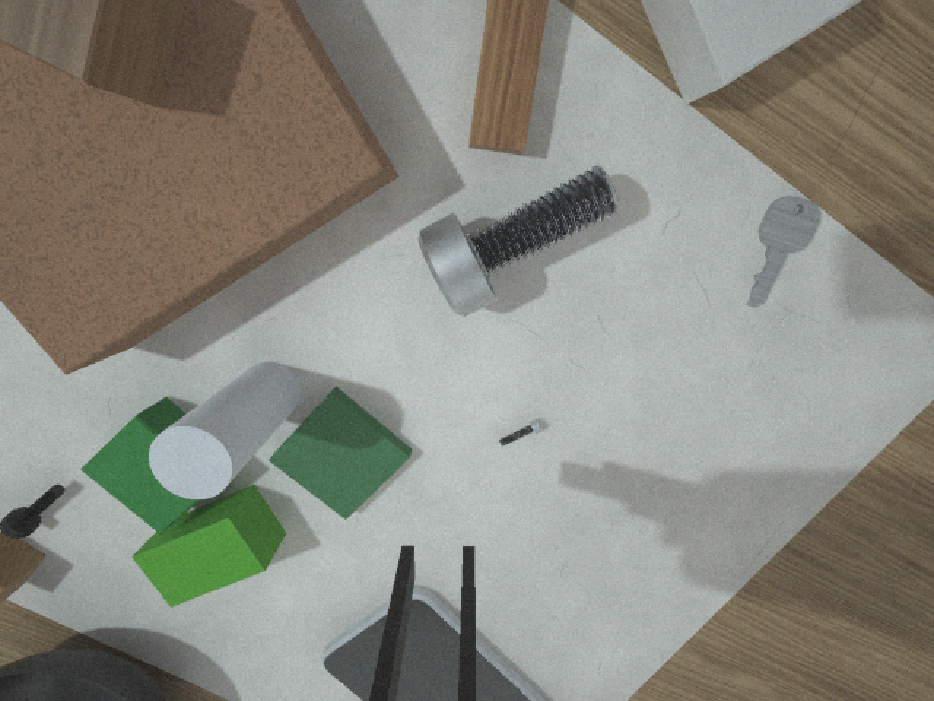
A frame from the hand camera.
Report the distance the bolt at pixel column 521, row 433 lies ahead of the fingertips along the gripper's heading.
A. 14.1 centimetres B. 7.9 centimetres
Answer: B. 7.9 centimetres
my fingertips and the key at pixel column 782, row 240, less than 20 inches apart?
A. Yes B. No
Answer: A. Yes
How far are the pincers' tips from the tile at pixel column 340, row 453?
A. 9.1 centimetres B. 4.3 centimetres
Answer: A. 9.1 centimetres
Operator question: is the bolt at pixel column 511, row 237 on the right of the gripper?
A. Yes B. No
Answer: A. Yes
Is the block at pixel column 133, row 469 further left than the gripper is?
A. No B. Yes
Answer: B. Yes
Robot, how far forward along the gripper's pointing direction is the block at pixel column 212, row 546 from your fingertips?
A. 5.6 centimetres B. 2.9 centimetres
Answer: A. 5.6 centimetres
